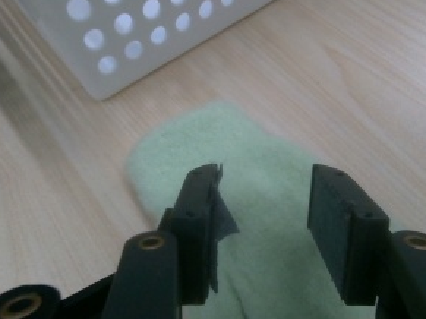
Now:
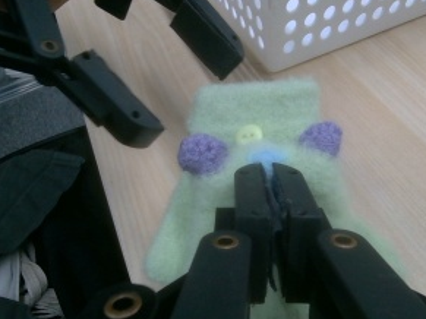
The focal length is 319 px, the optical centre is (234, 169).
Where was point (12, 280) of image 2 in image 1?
out of view
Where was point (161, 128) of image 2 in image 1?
moved
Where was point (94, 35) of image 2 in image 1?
out of view
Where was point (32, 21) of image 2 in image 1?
moved
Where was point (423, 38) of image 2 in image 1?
[294, 22]
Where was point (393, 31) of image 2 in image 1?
[256, 15]
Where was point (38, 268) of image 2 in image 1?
out of view
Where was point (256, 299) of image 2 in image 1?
on the gripper
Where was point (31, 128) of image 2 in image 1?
out of view
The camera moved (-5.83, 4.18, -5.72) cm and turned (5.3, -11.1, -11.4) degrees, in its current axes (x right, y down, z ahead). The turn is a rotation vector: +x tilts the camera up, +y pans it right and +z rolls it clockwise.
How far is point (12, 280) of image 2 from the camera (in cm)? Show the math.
Match in image 1: out of view, so can't triangulate
Estimated depth ≈ 24.9 cm
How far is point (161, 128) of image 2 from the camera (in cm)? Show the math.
Match in image 1: it moved, so can't triangulate
Estimated depth ≈ 12.5 cm
